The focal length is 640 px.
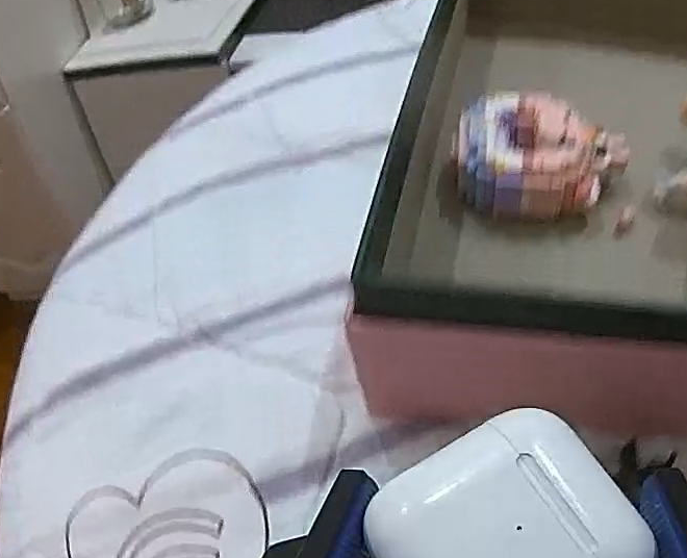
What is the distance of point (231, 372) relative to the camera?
202mm

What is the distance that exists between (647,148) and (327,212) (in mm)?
135

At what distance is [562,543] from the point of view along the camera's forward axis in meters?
0.09

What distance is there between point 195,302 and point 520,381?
0.12 metres

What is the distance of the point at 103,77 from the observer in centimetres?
97.4

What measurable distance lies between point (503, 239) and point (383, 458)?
0.09 m

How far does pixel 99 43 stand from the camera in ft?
3.27

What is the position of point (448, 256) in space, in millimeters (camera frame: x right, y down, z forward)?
(36, -8, 218)

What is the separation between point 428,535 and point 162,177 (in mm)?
214

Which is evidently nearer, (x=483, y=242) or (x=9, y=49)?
(x=483, y=242)

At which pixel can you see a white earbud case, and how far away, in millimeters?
(509, 547), 96 millimeters

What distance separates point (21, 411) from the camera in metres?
0.21

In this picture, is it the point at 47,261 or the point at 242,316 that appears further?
the point at 47,261

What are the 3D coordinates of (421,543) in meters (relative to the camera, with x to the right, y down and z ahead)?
(0.012, 0.044, 0.101)

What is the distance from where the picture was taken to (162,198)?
0.26m

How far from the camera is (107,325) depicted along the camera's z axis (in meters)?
0.22

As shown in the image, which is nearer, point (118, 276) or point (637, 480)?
point (637, 480)

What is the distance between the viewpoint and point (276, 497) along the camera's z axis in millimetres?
173

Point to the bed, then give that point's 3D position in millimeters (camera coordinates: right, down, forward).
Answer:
(186, 302), at (-56, 8, 223)
